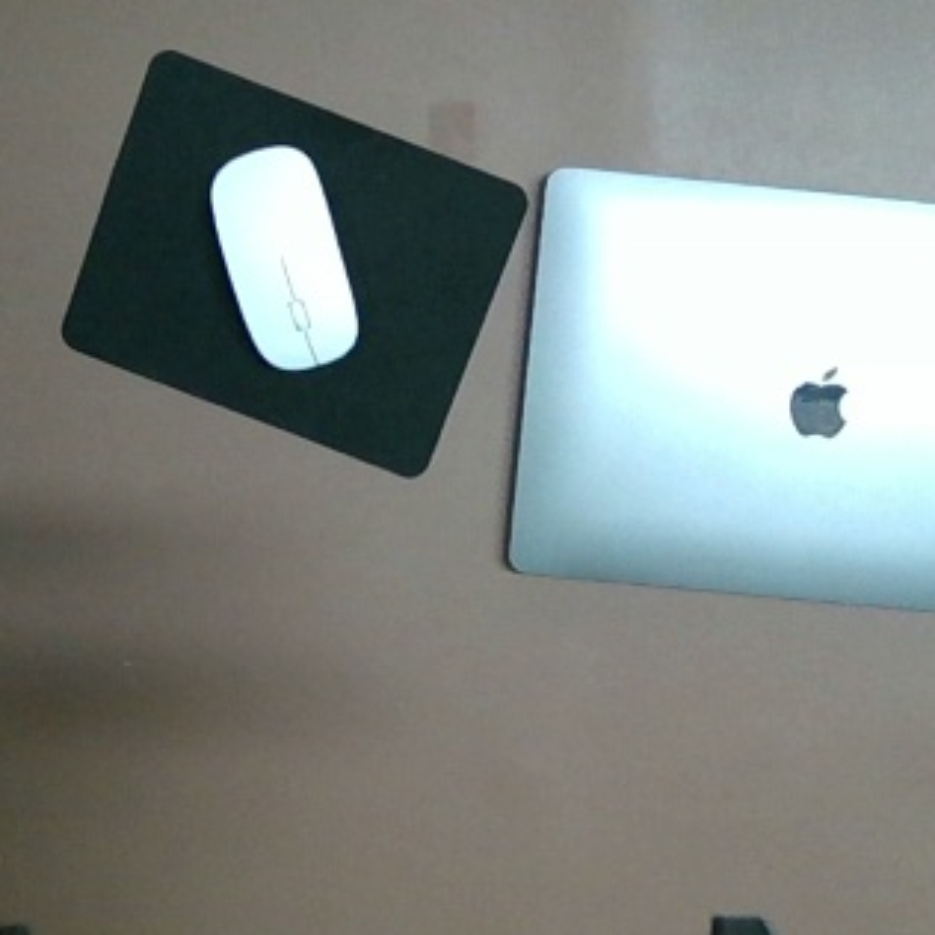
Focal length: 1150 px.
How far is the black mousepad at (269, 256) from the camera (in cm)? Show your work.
Actual size: about 20.6 cm
Opposite edges: (106, 194), (476, 336)
Size in the image = sqrt((476 - 106)^2 + (336 - 194)^2) = 396 px
Depth = focal length * actual size / size in the image = 1150 * 20.6 / 396 = 59.8 cm
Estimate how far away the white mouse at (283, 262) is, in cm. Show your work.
Actual size: about 11.1 cm
Opposite edges: (252, 151), (313, 364)
Size in the image = sqrt((313 - 252)^2 + (364 - 151)^2) = 222 px
Depth = focal length * actual size / size in the image = 1150 * 11.1 / 222 = 57.5 cm
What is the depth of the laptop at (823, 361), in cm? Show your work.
Actual size: about 20.8 cm
Opposite edges: (799, 598), (840, 198)
Size in the image = sqrt((840 - 799)^2 + (598 - 198)^2) = 402 px
Depth = focal length * actual size / size in the image = 1150 * 20.8 / 402 = 59.5 cm
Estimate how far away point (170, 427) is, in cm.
61.2
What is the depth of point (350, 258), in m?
0.597
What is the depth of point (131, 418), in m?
0.612
